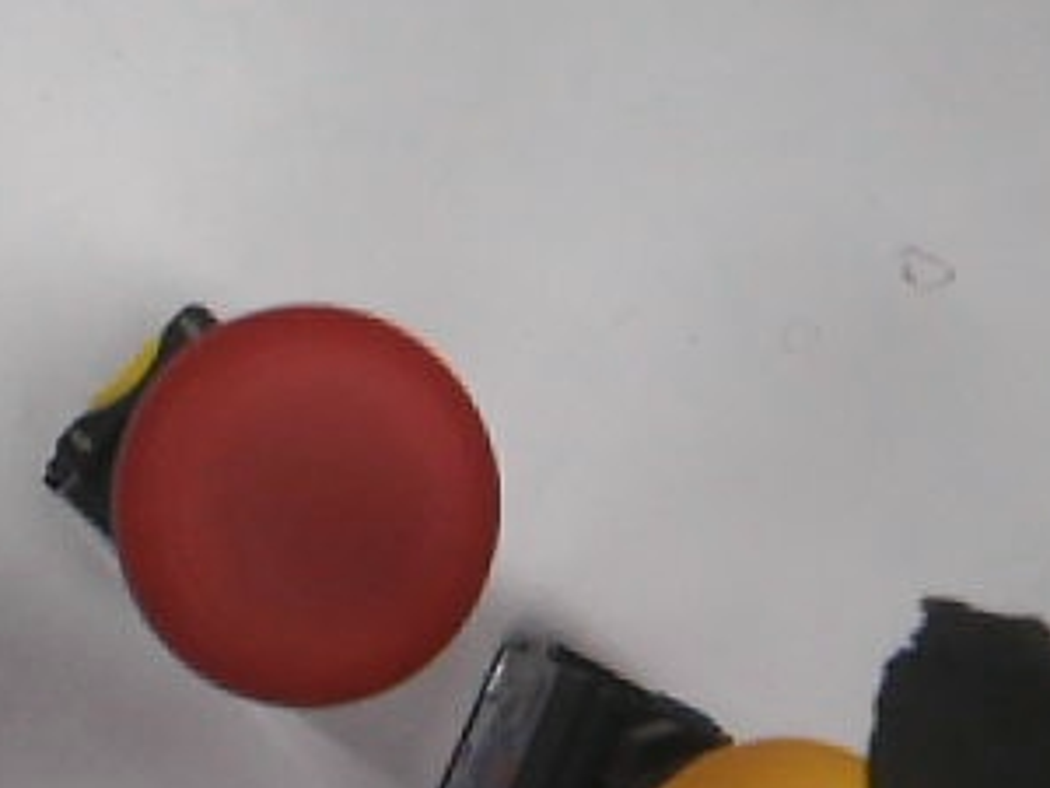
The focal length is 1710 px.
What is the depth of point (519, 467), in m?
0.25
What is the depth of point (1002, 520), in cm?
26.4
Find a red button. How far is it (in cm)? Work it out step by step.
Pixel: (306, 471)
Edge pixels: (306, 309), (306, 705)
Apparent size = 705 − 309 = 396 px
True size ≈ 3.8 cm
Distance from the camera = focal length × true size / apparent size = 1710 × 3.8 / 396 = 16.4 cm
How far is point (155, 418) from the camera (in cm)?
16.5
